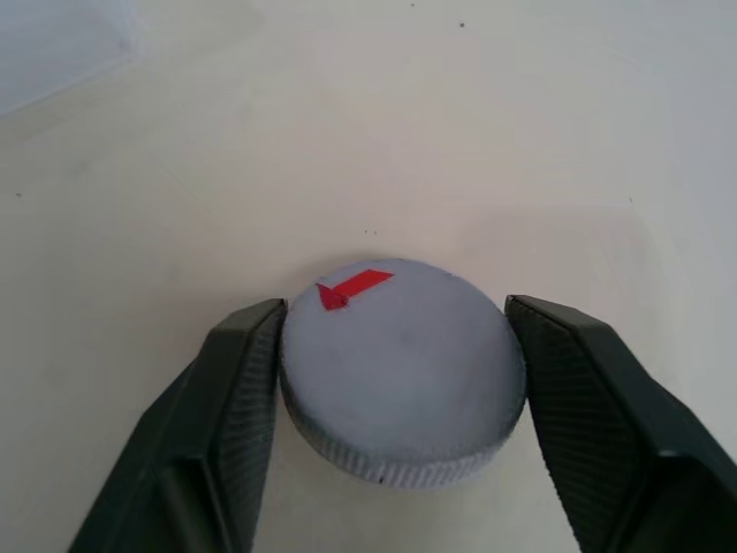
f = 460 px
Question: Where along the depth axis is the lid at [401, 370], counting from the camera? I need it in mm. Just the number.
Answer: 84

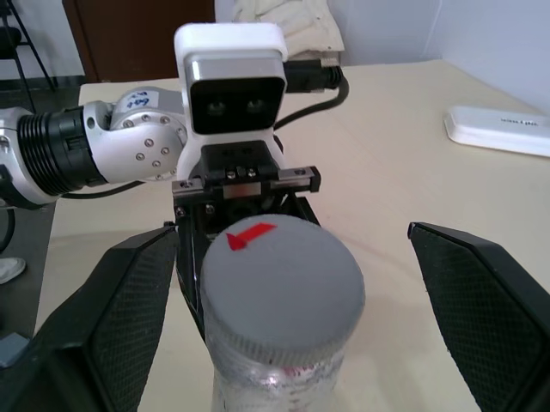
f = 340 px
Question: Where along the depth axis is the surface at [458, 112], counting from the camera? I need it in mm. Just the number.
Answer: 566

